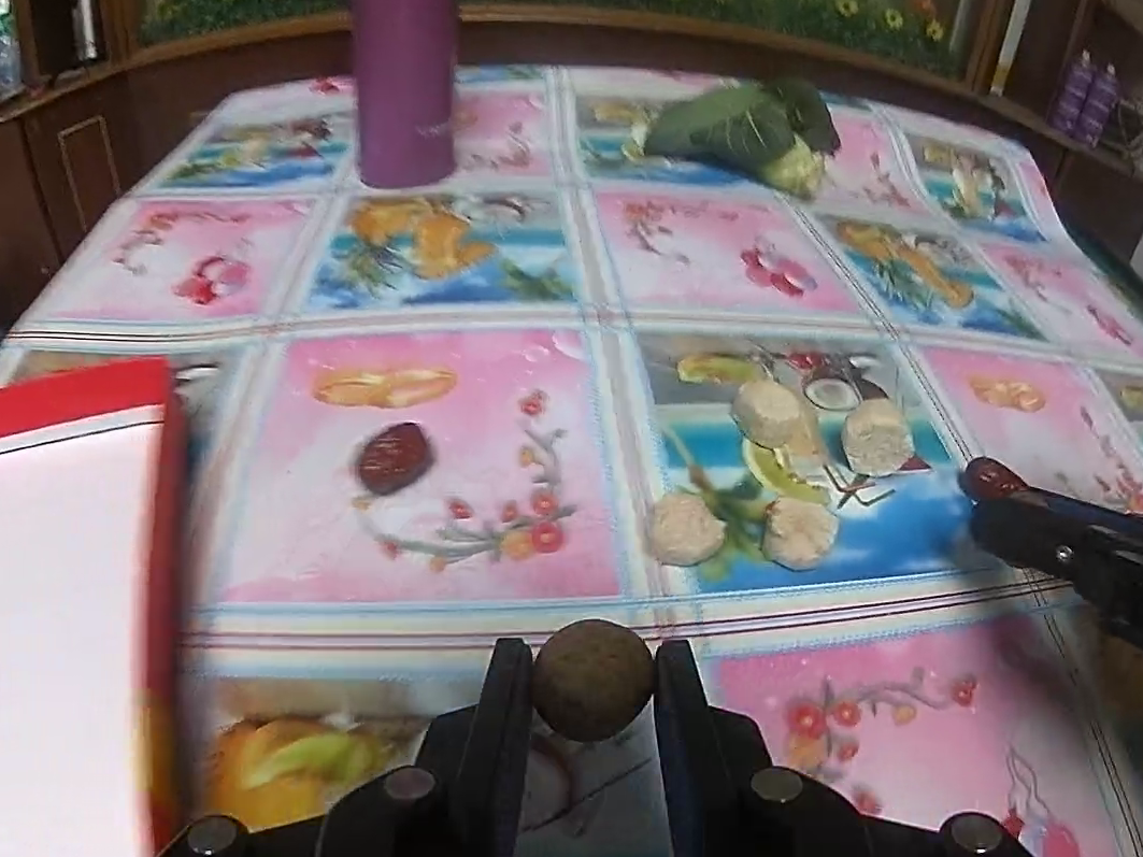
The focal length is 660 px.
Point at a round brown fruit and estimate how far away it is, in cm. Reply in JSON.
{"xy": [596, 696], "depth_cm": 12.1}
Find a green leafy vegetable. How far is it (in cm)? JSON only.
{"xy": [741, 126], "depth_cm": 39.5}
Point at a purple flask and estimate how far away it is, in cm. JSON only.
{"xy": [408, 8], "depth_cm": 28.0}
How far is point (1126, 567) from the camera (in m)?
0.115
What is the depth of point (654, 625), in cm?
18.7
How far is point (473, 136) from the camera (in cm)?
42.2
